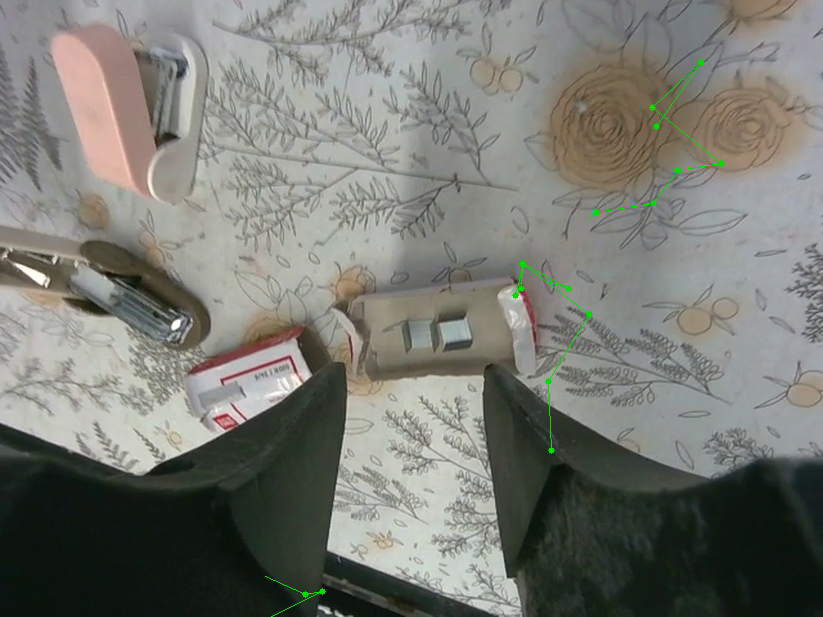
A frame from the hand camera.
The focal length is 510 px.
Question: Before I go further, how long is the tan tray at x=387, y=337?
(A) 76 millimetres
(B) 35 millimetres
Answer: A

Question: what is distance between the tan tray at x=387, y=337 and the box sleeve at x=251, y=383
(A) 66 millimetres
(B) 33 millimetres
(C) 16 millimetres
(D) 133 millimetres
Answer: A

